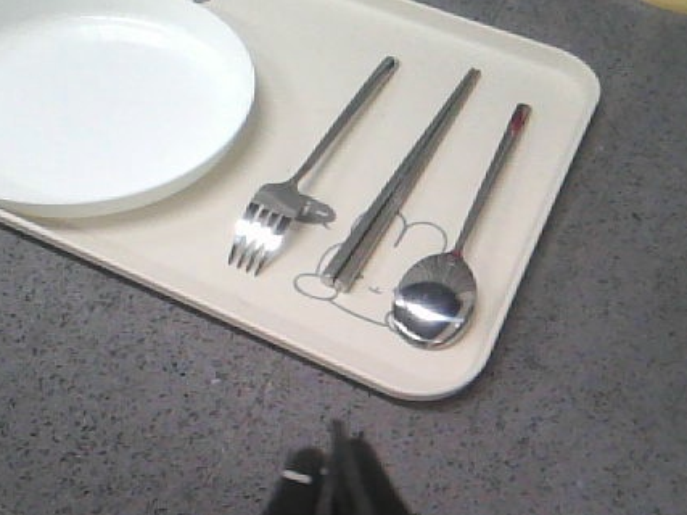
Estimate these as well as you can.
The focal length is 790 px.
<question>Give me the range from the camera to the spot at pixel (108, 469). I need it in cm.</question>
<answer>roughly 30.9 cm</answer>
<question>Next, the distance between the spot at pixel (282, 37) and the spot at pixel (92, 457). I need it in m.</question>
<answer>roughly 0.288 m</answer>
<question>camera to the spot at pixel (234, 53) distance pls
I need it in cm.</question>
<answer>roughly 45.0 cm</answer>
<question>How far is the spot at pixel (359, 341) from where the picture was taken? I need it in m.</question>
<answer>roughly 0.355 m</answer>
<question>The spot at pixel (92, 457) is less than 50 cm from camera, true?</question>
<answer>yes</answer>
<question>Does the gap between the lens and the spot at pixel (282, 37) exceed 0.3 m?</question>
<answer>yes</answer>
